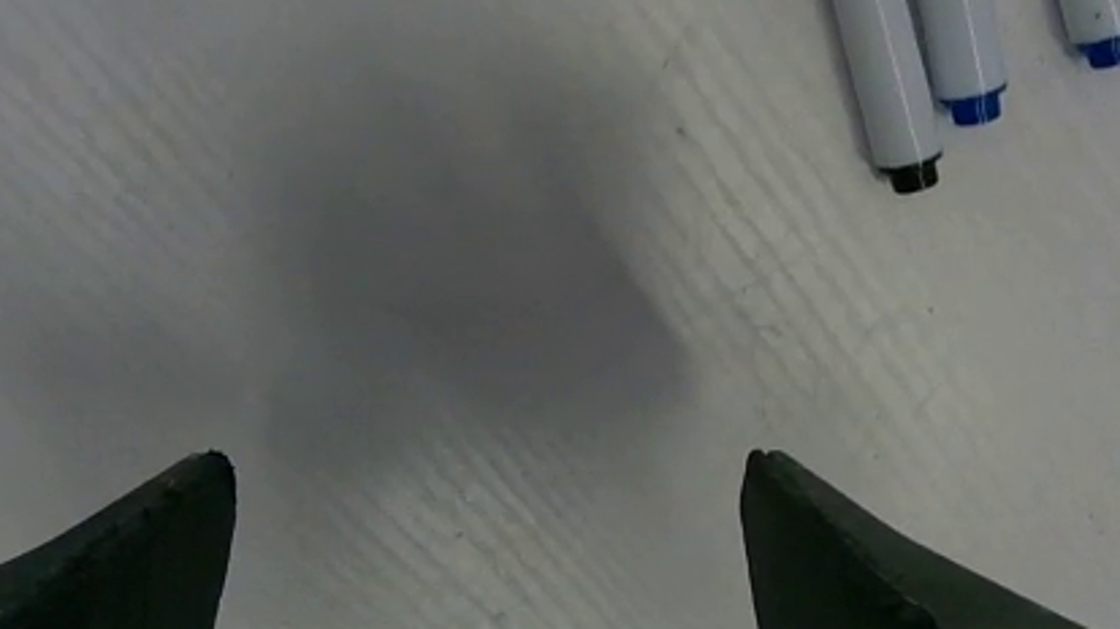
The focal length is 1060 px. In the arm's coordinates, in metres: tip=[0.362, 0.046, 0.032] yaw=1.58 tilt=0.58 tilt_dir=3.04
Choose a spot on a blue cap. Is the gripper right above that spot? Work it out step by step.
Blue cap: pixel (1118, 50)
Going straight down, the gripper lands at: (496, 423)
Error right in the image ≈ 0.090 m
Error up in the image ≈ 0.059 m
Image right, in the arm's axes = (cos(yaw), sin(yaw)) = (cos(1.58), sin(1.58)) = (-0.009, 1.000)
Image up, in the arm's axes = (-sin(yaw), cos(yaw)) = (-1.000, -0.009)
Move = error right × image right + error up × image up = 0.090 × (-0.009, 1.000) + 0.059 × (-1.000, -0.009) = (-0.060, 0.089) m
Target = tip + move = (0.362, 0.046) + (-0.060, 0.089) = (0.302, 0.135) m
Distance to move = √((-0.060)² + 0.089²) = 0.107 m
Lined up (within 0.02 m)? 0.107 ≥ 0.02, so no
